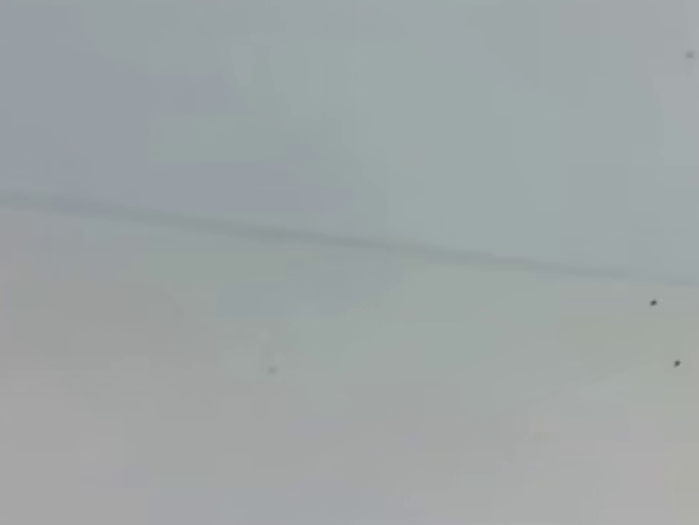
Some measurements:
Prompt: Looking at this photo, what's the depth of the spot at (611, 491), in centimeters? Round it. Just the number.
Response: 49

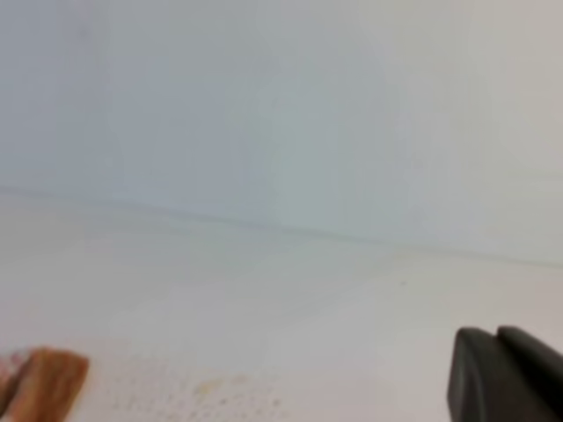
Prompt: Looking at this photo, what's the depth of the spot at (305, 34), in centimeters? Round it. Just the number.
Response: 55

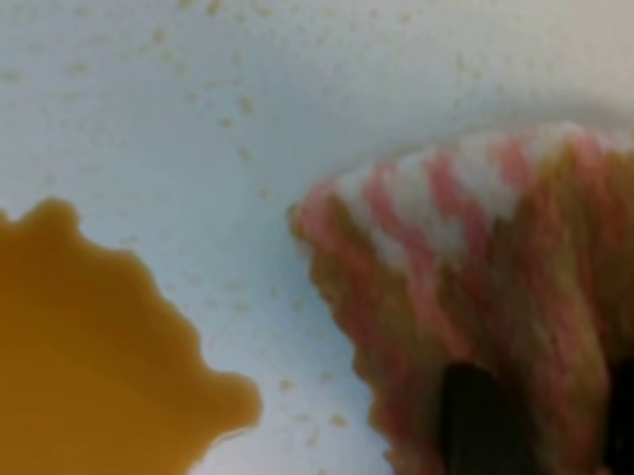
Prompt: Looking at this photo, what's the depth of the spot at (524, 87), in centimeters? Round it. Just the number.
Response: 14

